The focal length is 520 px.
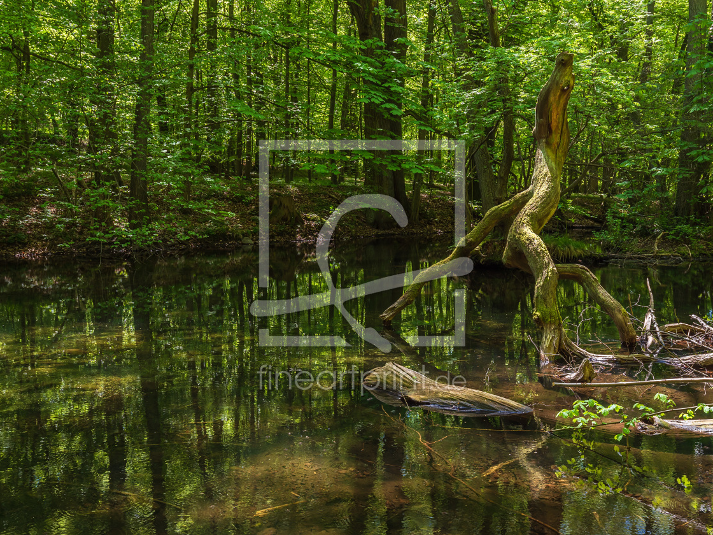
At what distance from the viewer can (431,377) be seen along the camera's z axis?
6.08 meters

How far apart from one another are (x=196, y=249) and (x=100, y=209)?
3.76 metres

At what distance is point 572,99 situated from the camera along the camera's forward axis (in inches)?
459

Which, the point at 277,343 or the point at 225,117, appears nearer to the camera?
the point at 277,343

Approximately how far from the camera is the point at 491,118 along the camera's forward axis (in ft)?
37.9

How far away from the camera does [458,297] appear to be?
1146cm

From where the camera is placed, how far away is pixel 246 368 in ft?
21.1

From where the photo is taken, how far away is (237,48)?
13579mm

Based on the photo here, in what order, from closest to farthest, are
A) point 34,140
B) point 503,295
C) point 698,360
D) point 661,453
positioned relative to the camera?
point 661,453
point 698,360
point 503,295
point 34,140

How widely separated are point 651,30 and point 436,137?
13.8 metres

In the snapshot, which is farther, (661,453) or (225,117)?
(225,117)

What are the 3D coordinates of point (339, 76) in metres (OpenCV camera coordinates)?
(-0.50, -5.70, 15.57)

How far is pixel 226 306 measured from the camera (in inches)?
395

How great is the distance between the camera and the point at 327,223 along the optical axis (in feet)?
77.1

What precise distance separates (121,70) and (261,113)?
3.74 m

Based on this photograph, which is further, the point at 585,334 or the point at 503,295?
the point at 503,295

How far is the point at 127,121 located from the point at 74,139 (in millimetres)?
1500

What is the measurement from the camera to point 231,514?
3305 millimetres

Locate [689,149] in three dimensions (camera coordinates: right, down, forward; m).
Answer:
(9.81, -3.48, 15.24)

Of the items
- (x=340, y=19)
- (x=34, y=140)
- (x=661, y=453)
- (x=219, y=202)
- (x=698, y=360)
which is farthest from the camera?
(x=340, y=19)

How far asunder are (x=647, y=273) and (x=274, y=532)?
13628mm

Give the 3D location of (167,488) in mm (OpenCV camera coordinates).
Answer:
(-1311, 1532, 3621)

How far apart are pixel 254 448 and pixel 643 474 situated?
295 centimetres
